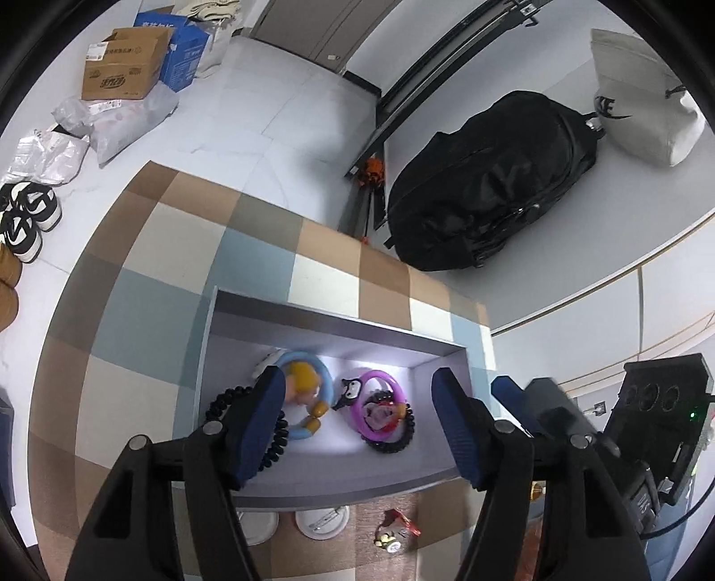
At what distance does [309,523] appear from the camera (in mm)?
138

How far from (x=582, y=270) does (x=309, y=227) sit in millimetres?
412

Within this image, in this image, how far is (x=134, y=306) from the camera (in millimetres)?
133

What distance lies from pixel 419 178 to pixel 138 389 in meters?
0.56

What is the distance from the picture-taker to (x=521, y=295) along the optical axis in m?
0.43

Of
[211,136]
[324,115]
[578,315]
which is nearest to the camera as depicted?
[578,315]

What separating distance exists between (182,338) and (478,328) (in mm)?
333

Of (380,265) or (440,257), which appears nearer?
(380,265)

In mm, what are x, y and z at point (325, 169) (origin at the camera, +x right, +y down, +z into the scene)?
(-125, -542, 1005)

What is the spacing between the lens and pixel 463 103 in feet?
2.43

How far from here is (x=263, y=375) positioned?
0.339 ft

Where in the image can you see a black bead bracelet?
(279, 438)

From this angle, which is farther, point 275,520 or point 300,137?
point 300,137

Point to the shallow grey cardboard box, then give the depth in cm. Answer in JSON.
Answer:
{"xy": [340, 481], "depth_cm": 16.4}

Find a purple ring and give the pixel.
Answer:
[380,407]

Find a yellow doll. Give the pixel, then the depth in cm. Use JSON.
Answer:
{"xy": [309, 393], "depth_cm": 16.4}

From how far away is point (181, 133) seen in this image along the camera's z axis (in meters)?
0.67

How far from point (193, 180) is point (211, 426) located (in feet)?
0.69

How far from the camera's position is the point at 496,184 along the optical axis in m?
0.36

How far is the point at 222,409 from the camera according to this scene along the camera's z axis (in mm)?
136

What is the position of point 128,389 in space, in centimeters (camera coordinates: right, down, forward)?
(-13.3, 4.9, 11.4)
